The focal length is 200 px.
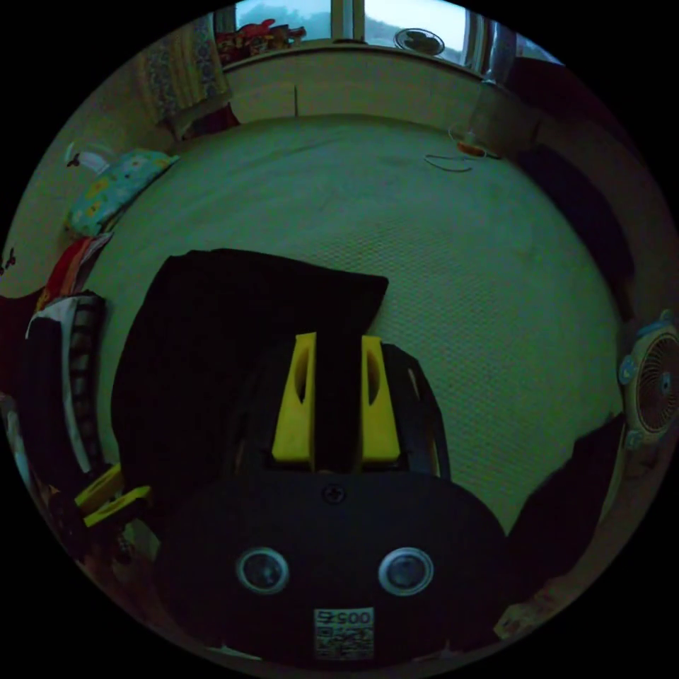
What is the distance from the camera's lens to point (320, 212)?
12.02 inches

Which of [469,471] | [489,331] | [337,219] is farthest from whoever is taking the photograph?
[337,219]

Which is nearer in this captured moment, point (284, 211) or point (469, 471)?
point (469, 471)

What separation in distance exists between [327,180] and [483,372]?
47.3 cm

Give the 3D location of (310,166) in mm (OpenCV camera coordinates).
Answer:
(-81, -462, 388)

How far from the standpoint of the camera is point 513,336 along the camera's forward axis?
22.2 centimetres

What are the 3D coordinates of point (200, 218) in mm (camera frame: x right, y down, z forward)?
(-313, -281, 321)

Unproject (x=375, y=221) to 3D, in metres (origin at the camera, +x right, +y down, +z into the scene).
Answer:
(0.059, -0.208, 0.295)

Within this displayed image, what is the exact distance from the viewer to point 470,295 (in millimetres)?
244

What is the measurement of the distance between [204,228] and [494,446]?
602mm

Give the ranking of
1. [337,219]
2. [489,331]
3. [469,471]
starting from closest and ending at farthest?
[469,471]
[489,331]
[337,219]

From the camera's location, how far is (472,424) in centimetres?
18.9

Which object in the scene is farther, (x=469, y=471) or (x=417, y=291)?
(x=417, y=291)

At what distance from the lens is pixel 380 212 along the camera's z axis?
305mm

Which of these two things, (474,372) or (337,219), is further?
(337,219)

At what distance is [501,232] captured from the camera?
0.994 ft

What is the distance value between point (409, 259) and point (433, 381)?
0.17 m

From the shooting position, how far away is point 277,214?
0.31 meters

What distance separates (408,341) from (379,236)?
17.7cm

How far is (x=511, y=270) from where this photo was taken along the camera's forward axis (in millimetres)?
264

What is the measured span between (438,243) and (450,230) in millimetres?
59

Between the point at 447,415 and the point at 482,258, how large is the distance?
0.27 m

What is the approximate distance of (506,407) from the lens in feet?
0.63
